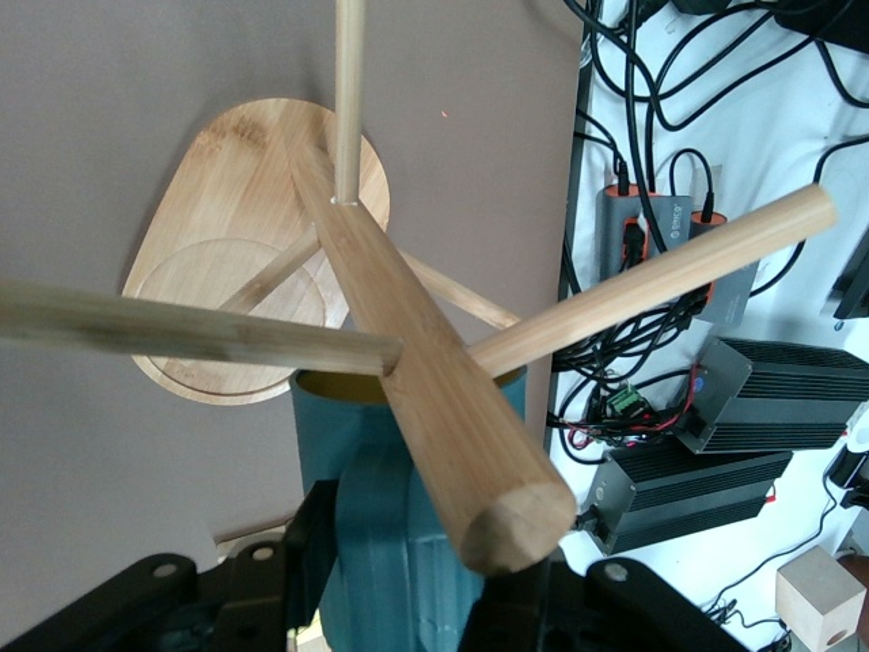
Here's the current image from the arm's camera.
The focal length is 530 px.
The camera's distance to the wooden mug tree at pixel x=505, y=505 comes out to 9.0 cm.
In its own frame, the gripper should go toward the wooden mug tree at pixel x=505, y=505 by 2.2 cm right and 3.9 cm up.
